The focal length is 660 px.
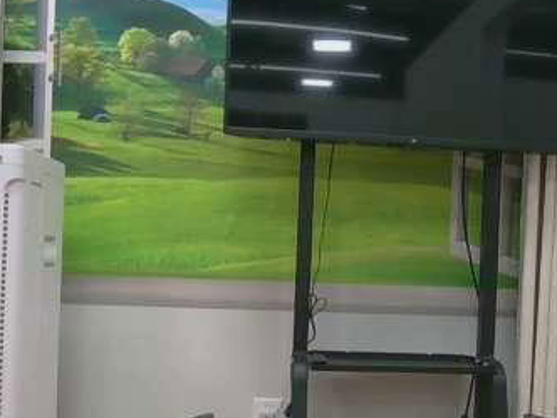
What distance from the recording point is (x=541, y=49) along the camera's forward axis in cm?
167.8

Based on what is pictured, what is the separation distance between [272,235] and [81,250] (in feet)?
1.800

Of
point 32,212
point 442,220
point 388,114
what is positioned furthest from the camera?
point 442,220

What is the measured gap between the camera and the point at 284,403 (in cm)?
186.9

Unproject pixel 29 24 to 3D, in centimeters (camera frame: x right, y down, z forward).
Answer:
(-70.3, -51.9, 199.3)

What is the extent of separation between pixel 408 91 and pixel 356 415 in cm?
92.5

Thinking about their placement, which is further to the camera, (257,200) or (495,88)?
(257,200)

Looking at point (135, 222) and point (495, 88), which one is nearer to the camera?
point (495, 88)

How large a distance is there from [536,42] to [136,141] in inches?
44.19

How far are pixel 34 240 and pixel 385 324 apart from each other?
37.96 inches

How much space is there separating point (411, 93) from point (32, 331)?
42.07 inches

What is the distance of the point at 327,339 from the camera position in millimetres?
1888

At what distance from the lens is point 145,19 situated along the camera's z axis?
1.980 meters

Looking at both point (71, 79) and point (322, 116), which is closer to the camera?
point (322, 116)

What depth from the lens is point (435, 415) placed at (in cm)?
185.5

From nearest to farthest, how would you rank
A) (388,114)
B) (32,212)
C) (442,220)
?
(32,212)
(388,114)
(442,220)

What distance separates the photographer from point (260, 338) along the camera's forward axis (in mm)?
1895

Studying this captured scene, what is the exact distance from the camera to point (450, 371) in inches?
62.74

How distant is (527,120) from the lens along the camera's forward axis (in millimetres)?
1674

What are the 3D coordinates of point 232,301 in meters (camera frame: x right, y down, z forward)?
(-0.132, 0.269, 1.906)

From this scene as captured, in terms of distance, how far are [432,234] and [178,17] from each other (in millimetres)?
959

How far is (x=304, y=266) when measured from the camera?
1.767 meters

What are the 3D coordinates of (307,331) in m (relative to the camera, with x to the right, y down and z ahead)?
(0.079, 0.332, 1.756)
